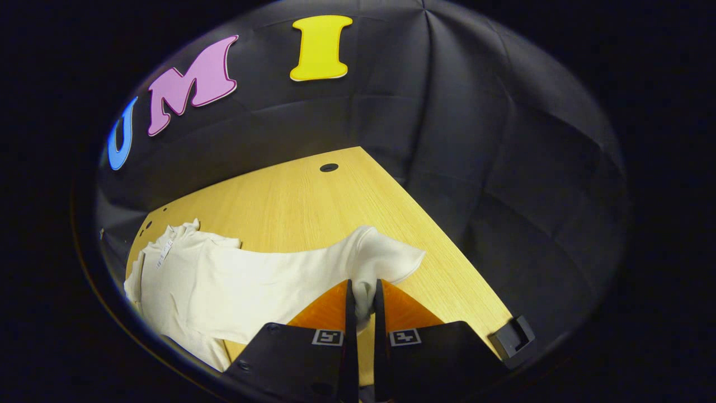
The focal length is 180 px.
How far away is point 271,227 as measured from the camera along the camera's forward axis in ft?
1.02

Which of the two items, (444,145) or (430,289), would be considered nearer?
(430,289)

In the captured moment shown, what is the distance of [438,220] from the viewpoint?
0.64m

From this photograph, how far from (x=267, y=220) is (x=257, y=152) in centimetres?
33.5

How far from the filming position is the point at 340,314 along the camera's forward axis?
0.283 ft

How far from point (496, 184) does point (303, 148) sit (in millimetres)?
640

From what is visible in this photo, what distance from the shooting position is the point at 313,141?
55.9 cm

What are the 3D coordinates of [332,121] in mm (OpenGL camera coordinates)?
(-86, 315, -521)

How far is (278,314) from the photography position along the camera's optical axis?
6.06 inches

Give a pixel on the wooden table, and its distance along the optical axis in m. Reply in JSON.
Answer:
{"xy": [313, 201], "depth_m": 0.369}

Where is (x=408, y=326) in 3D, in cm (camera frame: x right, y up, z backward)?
(2.7, -7.3, -7.2)

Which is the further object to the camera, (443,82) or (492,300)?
(443,82)

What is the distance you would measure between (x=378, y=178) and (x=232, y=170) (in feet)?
1.69

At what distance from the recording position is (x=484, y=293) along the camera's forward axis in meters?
0.17

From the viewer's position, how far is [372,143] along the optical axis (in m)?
0.62

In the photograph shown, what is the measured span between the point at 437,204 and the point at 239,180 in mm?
709

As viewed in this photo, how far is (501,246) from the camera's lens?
42.3cm

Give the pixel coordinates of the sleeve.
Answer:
[386, 260]
